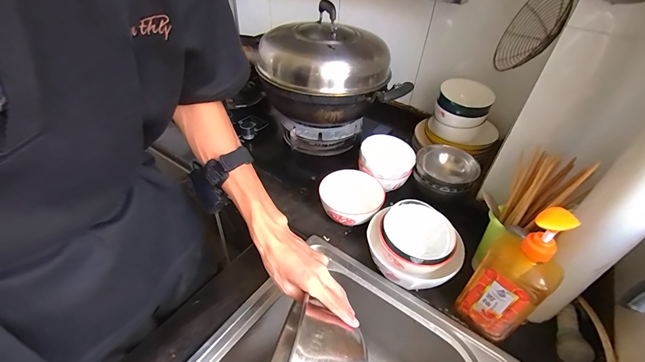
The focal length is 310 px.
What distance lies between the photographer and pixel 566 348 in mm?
494

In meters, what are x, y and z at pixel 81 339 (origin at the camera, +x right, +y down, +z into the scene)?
(-0.298, 0.196, 0.384)

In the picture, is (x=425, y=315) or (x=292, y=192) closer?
(x=425, y=315)

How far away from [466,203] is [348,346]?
0.463 meters

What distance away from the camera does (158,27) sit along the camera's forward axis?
0.289 meters

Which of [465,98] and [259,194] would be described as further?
[465,98]

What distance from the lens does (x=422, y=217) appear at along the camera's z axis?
0.602 meters

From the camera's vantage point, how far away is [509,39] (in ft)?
2.098

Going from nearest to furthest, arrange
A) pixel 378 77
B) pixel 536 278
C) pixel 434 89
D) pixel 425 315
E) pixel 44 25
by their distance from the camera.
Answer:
pixel 44 25
pixel 536 278
pixel 425 315
pixel 378 77
pixel 434 89

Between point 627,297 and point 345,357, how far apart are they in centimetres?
29.3

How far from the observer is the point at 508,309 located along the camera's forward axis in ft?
1.514

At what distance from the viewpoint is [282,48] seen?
0.733m

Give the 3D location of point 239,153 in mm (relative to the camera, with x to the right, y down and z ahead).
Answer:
(-117, -39, 437)

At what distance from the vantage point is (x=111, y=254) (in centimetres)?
40.3

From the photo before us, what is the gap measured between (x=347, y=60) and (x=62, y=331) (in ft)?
2.147

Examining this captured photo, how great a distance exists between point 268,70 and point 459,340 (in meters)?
0.671

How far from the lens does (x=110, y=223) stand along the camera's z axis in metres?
0.373

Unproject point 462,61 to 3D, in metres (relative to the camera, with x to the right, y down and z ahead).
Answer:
(0.411, -0.349, 0.909)

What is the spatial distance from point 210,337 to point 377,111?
0.805 metres

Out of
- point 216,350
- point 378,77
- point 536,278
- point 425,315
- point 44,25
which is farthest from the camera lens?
point 378,77

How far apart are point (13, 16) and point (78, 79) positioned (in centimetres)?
5.6

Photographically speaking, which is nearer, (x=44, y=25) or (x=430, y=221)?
(x=44, y=25)

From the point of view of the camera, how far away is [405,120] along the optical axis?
1.001m
